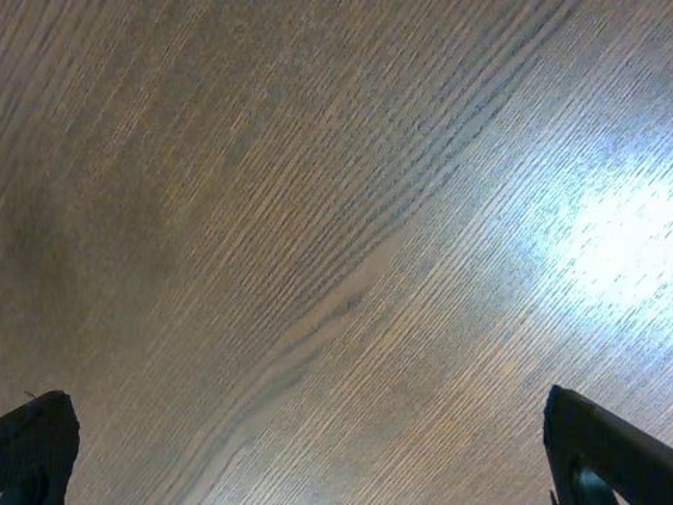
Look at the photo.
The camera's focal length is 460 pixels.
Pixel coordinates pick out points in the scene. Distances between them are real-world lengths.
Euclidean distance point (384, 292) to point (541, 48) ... 13.0 cm
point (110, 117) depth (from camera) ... 19.9 cm
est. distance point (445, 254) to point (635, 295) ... 9.9 cm
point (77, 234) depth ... 20.9 cm
